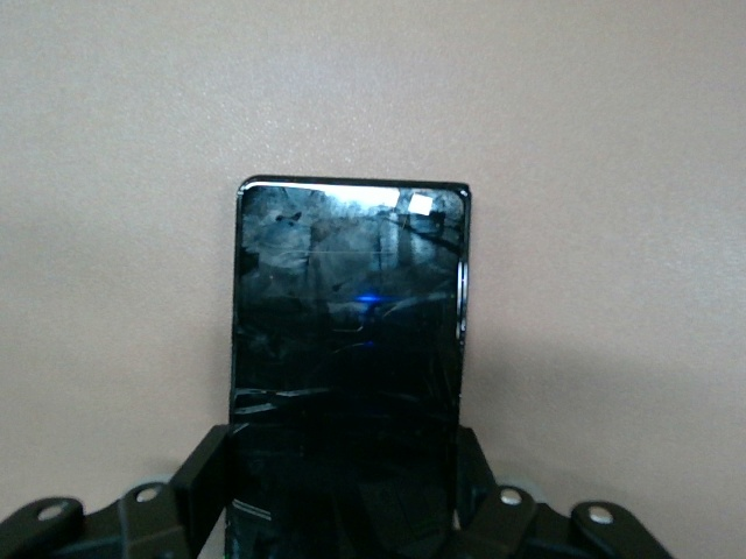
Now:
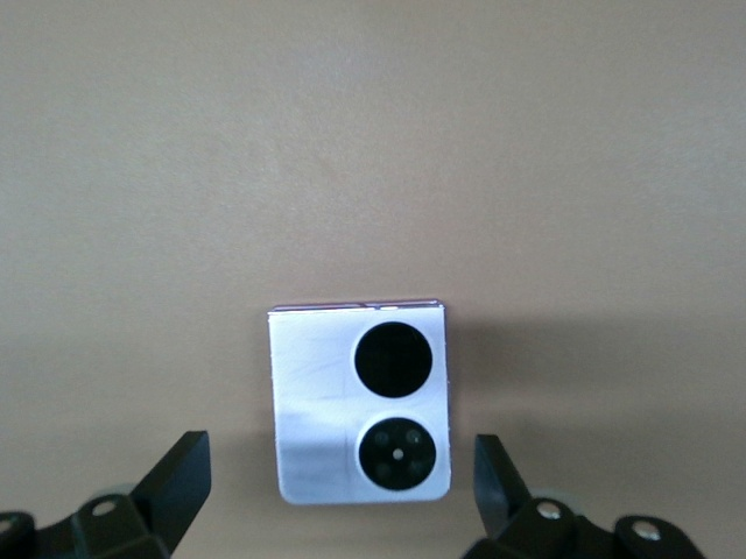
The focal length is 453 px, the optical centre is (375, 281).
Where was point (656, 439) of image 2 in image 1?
[703, 530]
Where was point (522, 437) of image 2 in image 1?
[535, 475]
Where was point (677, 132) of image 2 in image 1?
out of view
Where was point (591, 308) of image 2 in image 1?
[675, 336]
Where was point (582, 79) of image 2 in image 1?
out of view
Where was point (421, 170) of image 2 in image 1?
[515, 89]
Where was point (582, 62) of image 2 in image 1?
out of view
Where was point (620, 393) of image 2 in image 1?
[676, 456]
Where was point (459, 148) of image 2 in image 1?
[574, 76]
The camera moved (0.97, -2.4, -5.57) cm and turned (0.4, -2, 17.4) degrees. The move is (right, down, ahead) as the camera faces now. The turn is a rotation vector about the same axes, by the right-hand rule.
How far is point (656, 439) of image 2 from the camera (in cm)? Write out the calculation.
Same point in image 1: (703, 530)
Lens distortion: small
Corrected for the turn = (703, 530) rotated by (-0.4, 2, -17.4) degrees = (791, 426)
Disparity in x = 791 - 656 = 135 px
Pixels from centre = 791 - 375 = 416 px
Depth = (focal length * move right - pixels from centre * move ahead) / disparity = (453 * 0.97 - 416 * (-5.57)) / 135 = (439.41 - (-2317.12)) / 135 = 2756.53 / 135 = 20.4 cm
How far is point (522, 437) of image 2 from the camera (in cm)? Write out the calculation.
Same point in image 1: (535, 475)
Lens distortion: small
Corrected for the turn = (535, 475) rotated by (-0.4, 2, -17.4) degrees = (606, 421)
Disparity in x = 606 - 522 = 84 px
Pixels from centre = 606 - 375 = 231 px
Depth = (focal length * move right - pixels from centre * move ahead) / disparity = (453 * 0.97 - 231 * (-5.57)) / 84 = (439.41 - (-1286.67)) / 84 = 1726.08 / 84 = 20.5 cm
